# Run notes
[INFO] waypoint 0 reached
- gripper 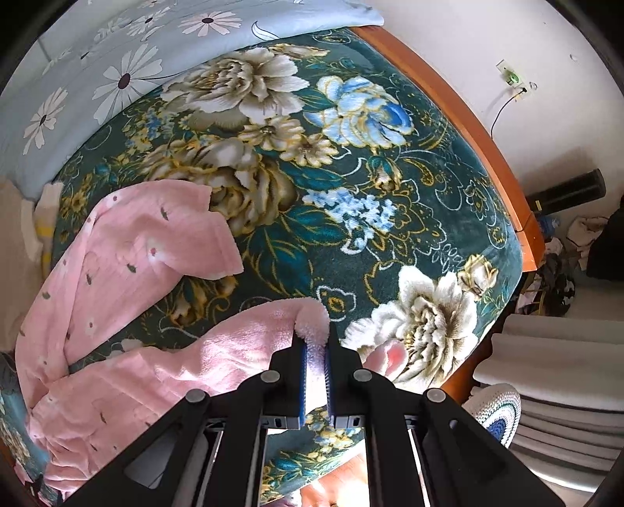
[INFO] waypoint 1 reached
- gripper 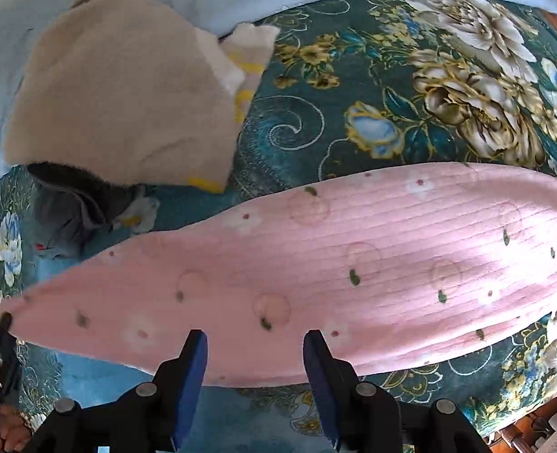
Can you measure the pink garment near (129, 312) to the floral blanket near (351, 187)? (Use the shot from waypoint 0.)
15.1 in.

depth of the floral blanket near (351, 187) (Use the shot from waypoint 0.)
13.9 in.

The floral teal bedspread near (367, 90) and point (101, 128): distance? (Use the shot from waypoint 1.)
13.7 in.

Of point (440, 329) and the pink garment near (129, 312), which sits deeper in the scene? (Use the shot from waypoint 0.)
Point (440, 329).

